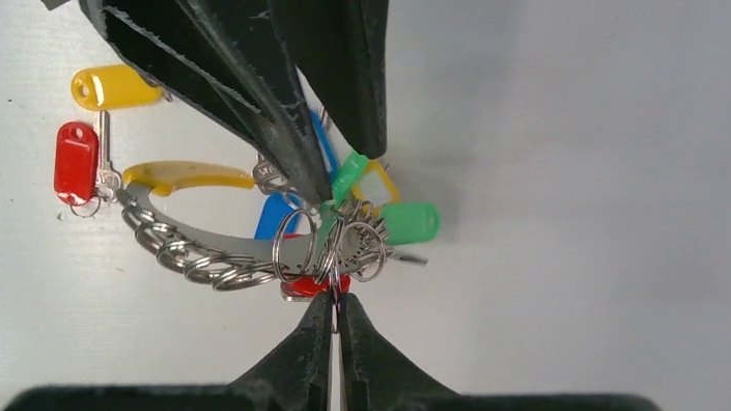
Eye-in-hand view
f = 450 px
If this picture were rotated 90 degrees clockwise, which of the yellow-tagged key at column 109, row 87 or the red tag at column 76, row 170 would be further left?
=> The red tag.
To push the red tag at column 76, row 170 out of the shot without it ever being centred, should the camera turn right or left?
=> Right.
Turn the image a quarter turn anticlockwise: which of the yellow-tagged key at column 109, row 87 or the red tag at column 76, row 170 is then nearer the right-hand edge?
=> The red tag.
